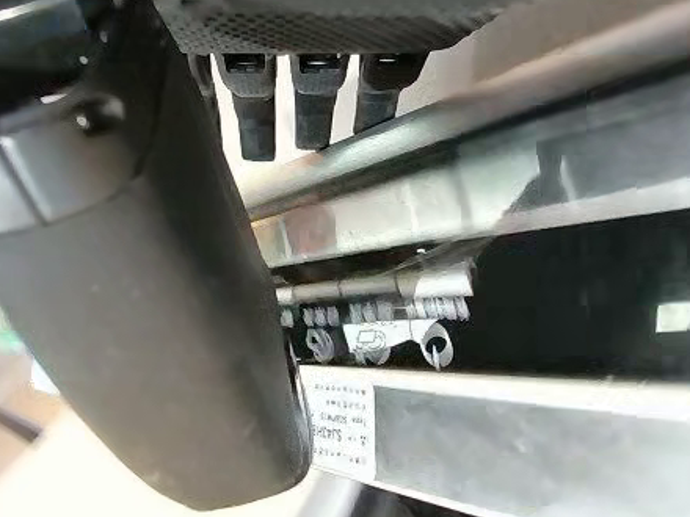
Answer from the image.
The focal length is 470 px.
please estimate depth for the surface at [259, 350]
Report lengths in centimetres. About 7.8cm.
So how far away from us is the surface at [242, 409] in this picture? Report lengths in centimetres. 8.1cm, roughly.
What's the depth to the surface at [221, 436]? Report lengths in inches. Depth: 3.3in.
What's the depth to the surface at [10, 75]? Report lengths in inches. Looks like 1.9in.
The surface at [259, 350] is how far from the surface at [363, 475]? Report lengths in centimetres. They're about 8.1cm apart.
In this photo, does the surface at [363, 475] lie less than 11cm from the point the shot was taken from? Nope.
